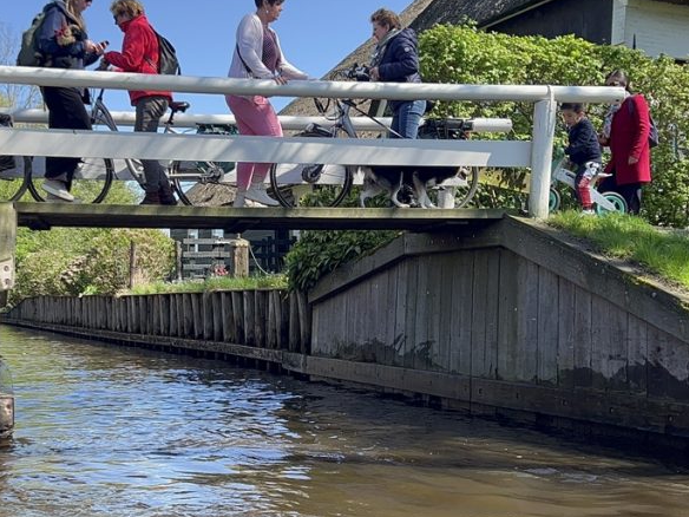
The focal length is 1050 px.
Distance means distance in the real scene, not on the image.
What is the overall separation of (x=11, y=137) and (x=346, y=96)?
261 centimetres

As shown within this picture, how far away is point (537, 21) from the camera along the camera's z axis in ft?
61.7

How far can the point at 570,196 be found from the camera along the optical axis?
1051cm

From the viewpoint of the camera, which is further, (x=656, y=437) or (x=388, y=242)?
(x=388, y=242)

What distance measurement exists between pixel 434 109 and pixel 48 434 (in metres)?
5.23

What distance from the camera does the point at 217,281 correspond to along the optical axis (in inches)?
865

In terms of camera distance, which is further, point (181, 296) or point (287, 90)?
point (181, 296)

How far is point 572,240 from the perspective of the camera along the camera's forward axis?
8457mm

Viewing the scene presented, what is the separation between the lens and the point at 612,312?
307 inches

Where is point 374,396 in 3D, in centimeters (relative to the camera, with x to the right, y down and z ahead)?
(31, 145, 1108)

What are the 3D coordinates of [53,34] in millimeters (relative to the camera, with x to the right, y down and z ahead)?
(-2288, -1760, 8155)

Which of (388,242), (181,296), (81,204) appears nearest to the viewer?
(81,204)

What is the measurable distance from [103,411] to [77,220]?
2117 millimetres

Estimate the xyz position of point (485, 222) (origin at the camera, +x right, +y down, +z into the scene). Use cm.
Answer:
(124, -32, 932)

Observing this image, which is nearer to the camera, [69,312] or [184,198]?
[184,198]

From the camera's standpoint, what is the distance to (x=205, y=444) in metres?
7.78

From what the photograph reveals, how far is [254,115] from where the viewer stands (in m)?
8.64

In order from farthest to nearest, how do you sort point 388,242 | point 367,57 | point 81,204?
point 367,57, point 388,242, point 81,204

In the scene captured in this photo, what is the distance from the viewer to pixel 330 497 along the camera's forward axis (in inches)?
227

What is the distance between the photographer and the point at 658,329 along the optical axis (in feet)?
23.9

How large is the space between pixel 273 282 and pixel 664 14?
25.6ft

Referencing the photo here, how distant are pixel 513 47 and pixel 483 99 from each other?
3.16 m

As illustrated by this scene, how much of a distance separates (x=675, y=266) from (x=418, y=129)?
2814 mm
